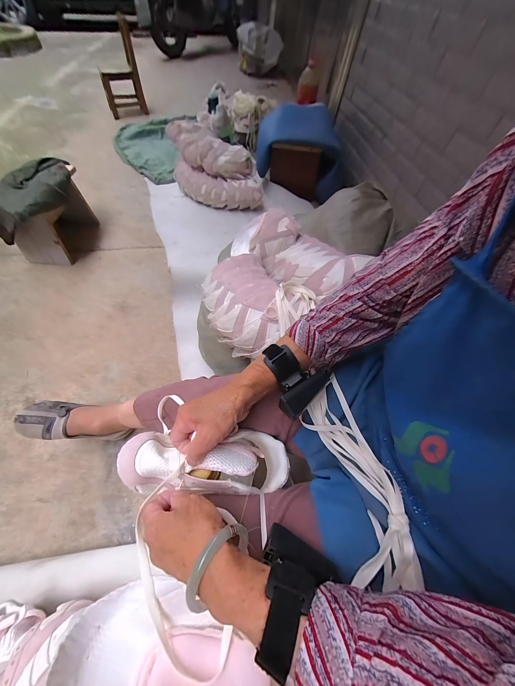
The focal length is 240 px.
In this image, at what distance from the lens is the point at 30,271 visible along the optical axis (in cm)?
102.0

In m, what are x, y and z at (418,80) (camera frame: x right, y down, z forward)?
(0.579, -0.942, 0.878)

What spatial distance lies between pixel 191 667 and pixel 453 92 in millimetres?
1341

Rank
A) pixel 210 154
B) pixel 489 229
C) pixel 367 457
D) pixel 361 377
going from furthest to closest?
pixel 210 154 → pixel 361 377 → pixel 367 457 → pixel 489 229

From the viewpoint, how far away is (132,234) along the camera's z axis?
122.1 cm

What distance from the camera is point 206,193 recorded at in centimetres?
128.2

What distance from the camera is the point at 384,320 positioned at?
1.005ft

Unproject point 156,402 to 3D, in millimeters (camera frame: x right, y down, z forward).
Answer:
(-192, 114, 467)

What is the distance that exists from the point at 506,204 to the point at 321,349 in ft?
0.659

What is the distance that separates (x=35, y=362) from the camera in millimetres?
784

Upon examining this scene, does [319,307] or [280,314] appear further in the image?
[280,314]

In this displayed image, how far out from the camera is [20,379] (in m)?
0.751

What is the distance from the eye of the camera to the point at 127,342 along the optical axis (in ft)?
2.761

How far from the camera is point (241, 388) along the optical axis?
11.72 inches

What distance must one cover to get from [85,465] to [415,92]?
1621 millimetres

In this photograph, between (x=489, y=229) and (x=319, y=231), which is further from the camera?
(x=319, y=231)

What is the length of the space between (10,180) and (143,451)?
4.002ft

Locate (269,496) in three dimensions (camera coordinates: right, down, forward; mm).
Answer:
(16, 205, 327)

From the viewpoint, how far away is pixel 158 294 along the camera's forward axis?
0.961 metres

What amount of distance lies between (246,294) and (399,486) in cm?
36.3

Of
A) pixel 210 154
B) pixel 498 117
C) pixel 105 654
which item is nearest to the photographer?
pixel 105 654

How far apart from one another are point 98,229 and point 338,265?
47.41 inches

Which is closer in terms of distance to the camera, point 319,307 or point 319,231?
point 319,307
